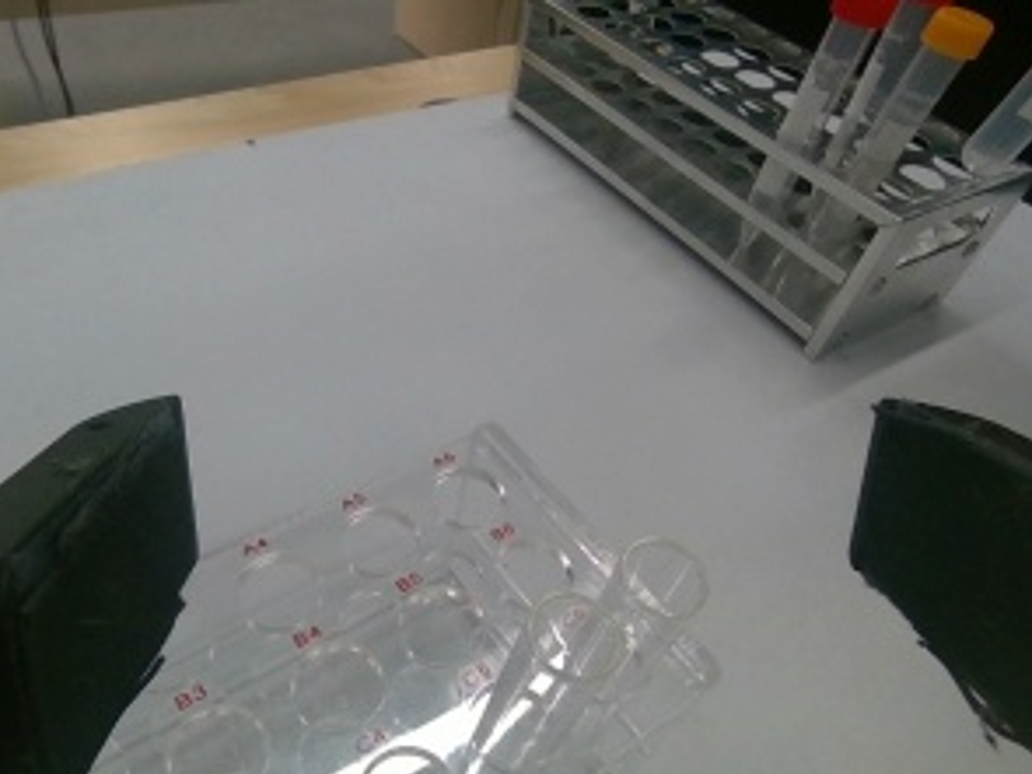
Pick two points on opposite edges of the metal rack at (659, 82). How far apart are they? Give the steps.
True size ≈ 25.2 cm
Edges: (523, 52), (952, 280)
Apparent size = sqrt((952 - 523)^2 + (280 - 52)^2) = 486 px
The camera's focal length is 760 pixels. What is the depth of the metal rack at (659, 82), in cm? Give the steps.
Depth = focal length * true size / apparent size = 760 * 25.2 / 486 = 39.4 cm
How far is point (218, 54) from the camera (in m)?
2.030
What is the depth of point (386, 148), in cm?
42.2
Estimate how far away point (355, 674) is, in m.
0.204
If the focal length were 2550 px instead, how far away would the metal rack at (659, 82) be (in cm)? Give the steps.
Depth = focal length * true size / apparent size = 2550 * 25.2 / 486 = 132.2 cm
